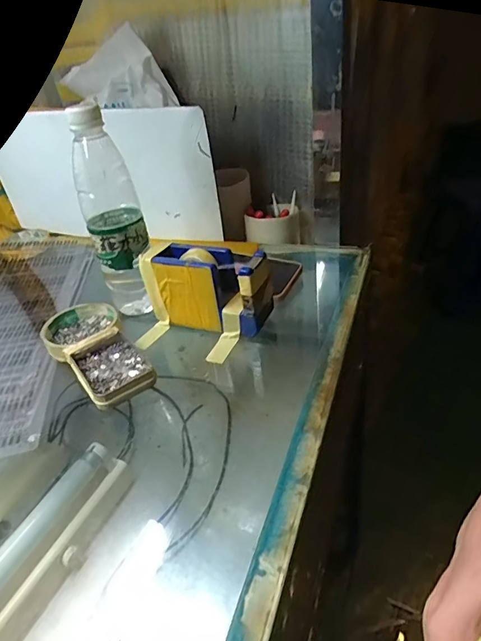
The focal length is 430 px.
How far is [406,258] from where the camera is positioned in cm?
125.4

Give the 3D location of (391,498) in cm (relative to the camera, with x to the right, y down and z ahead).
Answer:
(36.1, 42.7, 102.5)

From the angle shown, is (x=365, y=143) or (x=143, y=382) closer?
(x=143, y=382)

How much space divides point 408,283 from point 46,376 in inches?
47.26

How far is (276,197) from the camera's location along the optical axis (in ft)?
2.353

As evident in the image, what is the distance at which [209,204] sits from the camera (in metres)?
0.621

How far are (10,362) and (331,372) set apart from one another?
1.137 ft

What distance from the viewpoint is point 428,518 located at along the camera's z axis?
1.012 m

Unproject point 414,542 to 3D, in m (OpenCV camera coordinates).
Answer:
(0.410, 0.522, 1.009)

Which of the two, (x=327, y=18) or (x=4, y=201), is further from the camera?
(x=4, y=201)

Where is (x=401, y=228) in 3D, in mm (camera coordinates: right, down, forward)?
(481, -276, 1284)

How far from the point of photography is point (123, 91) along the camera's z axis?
0.645 meters

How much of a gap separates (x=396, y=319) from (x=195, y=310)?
109.8 centimetres

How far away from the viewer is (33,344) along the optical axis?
1.628 feet

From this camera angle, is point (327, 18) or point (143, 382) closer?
point (143, 382)

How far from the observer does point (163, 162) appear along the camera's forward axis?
1.974ft

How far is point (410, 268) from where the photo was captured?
133.7cm

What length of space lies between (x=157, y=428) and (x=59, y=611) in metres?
0.228

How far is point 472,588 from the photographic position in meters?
0.213

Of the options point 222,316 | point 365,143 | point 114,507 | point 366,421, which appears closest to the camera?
point 222,316

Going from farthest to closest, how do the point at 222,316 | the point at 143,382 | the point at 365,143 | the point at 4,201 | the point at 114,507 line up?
the point at 4,201
the point at 365,143
the point at 114,507
the point at 222,316
the point at 143,382

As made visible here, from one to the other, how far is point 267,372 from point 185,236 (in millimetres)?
246

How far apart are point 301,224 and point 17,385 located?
1.500ft
